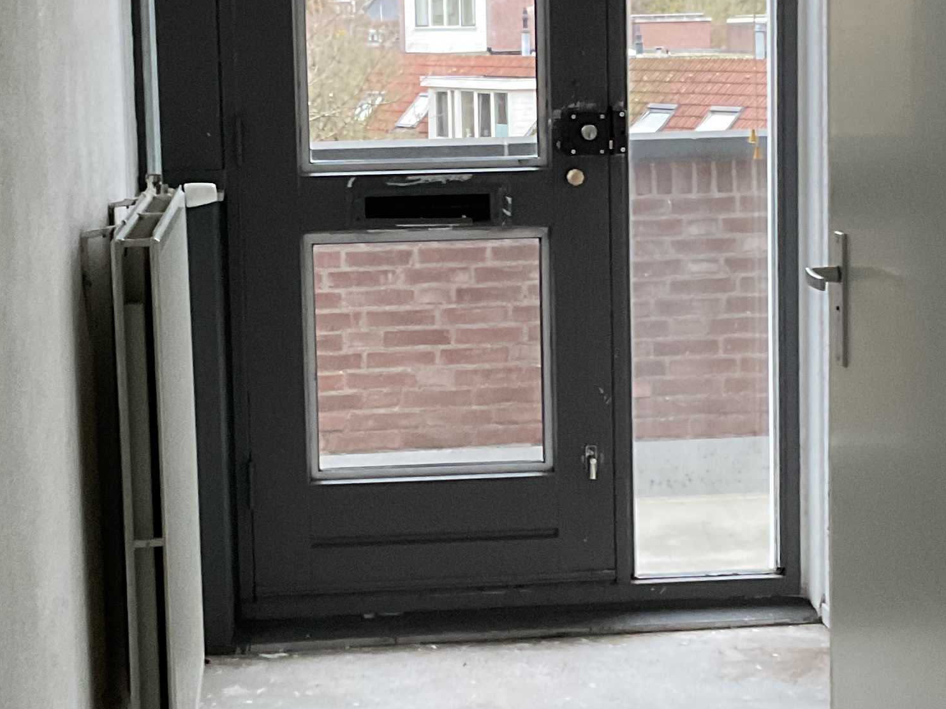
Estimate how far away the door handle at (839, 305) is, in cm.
280.7
